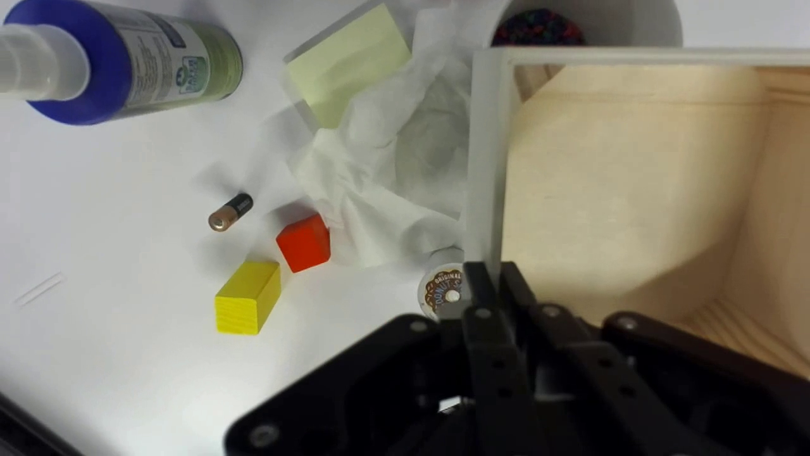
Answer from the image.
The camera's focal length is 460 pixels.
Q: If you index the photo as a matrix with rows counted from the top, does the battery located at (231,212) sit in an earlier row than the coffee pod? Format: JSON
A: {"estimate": "yes"}
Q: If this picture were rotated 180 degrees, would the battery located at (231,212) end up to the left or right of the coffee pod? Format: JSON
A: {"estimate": "right"}
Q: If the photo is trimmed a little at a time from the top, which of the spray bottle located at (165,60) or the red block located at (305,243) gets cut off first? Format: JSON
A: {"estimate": "the spray bottle"}
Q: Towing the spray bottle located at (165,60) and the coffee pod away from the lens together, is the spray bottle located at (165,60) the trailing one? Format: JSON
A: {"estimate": "yes"}
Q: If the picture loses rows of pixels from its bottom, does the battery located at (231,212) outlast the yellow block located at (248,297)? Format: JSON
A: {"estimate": "yes"}
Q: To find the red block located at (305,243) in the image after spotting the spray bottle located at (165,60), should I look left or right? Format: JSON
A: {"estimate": "right"}
